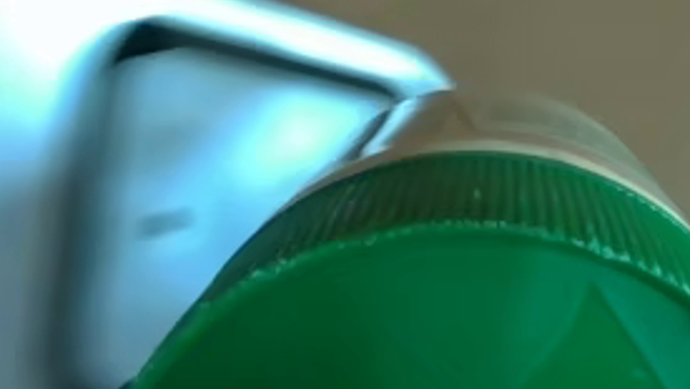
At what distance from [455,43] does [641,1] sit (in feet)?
0.197

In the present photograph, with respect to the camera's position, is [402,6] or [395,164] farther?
[402,6]

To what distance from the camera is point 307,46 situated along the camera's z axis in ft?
0.567

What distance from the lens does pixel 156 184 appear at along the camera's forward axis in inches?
6.08

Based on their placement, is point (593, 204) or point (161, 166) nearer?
point (593, 204)

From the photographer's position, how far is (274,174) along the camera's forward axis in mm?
170

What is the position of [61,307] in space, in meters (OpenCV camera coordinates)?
(-0.045, 0.018, 0.144)

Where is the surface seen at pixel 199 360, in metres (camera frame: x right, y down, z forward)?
(-0.011, 0.013, 0.068)

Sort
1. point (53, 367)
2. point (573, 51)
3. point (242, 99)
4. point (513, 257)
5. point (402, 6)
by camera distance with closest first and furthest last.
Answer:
point (513, 257) → point (53, 367) → point (242, 99) → point (573, 51) → point (402, 6)

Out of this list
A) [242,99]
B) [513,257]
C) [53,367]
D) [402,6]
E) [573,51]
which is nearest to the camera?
[513,257]

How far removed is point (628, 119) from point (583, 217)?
16.9cm

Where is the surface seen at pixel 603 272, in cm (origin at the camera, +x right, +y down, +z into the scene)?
(2.0, 0.6, 6.2)

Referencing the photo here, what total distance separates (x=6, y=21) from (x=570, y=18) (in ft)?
0.508

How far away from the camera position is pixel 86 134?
0.477ft

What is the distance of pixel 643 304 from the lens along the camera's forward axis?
0.062 m

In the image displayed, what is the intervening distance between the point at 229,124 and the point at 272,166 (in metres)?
0.013

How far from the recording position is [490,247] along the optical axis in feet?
0.208

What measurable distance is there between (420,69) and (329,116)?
0.031 m

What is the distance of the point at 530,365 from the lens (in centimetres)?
6.4

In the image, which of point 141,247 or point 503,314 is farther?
point 141,247

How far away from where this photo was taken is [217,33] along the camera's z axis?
0.524 ft

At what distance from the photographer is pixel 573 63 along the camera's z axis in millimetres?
232
